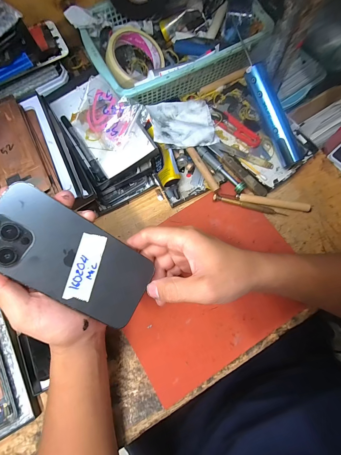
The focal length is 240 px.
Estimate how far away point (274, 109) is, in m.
0.342
